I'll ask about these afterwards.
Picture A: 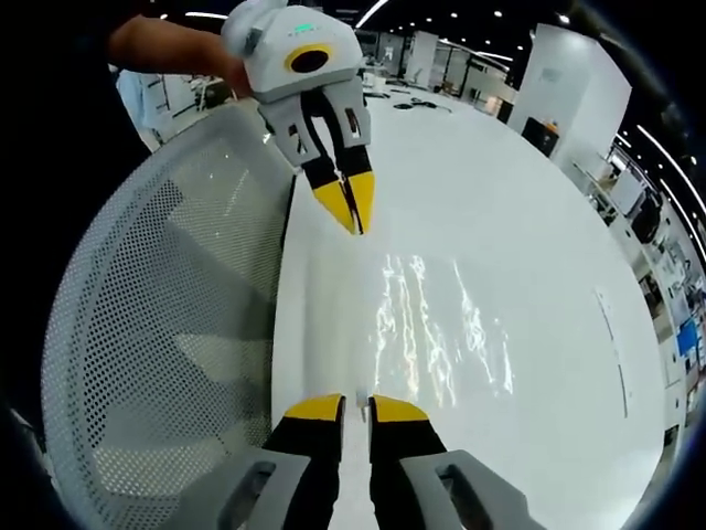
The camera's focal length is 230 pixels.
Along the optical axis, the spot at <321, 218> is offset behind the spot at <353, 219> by 11.3 centimetres.
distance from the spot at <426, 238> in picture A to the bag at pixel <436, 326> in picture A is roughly 12.5 centimetres
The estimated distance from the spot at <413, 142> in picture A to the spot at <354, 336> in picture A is 50.5 centimetres.
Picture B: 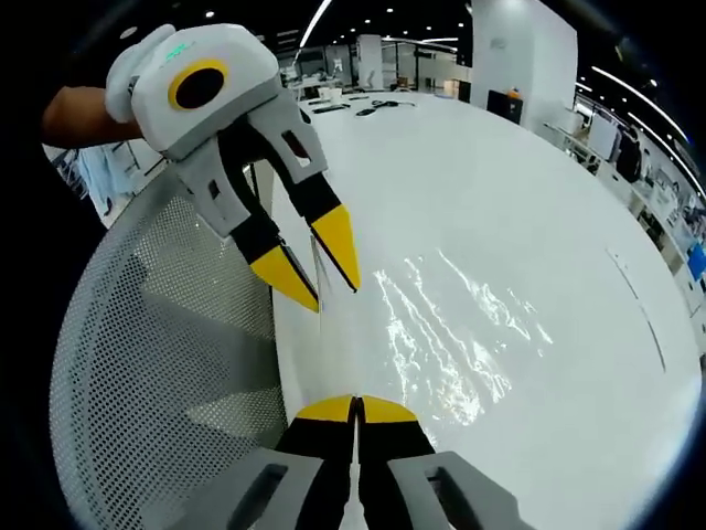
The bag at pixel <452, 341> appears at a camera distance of 19.3 centimetres.
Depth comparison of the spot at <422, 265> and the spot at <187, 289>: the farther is the spot at <422, 265>.
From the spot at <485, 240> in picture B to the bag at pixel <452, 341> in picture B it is 15.6 centimetres.
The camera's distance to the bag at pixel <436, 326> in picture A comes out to 22.5 centimetres.
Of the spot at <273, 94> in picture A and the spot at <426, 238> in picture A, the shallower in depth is the spot at <273, 94> in picture A.
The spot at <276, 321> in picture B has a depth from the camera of 21.7 centimetres.
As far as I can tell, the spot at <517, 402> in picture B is 15.0 centimetres from the camera.
